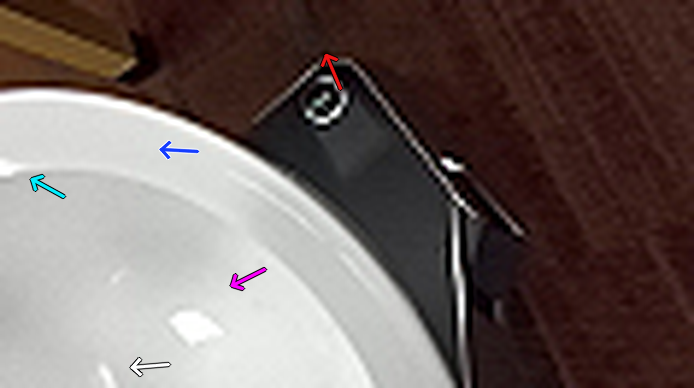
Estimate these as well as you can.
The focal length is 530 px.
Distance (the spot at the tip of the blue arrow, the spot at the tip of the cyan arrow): 43 mm
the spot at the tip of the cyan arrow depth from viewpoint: 162 mm
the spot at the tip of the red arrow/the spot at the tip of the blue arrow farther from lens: the spot at the tip of the red arrow
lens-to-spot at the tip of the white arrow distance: 170 mm
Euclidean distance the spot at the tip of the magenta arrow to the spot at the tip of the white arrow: 45 mm
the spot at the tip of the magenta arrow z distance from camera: 167 mm
